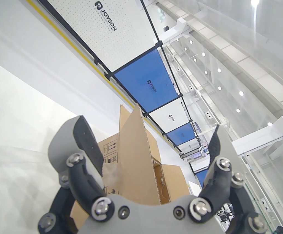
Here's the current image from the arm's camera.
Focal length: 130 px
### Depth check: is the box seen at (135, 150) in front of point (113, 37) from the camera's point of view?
Yes

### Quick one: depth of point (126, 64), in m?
Maybe 2.394 m.

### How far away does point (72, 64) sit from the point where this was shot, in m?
About 1.697 m.

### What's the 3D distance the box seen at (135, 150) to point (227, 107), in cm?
Looks like 966.7 cm.

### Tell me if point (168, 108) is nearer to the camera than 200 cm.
No

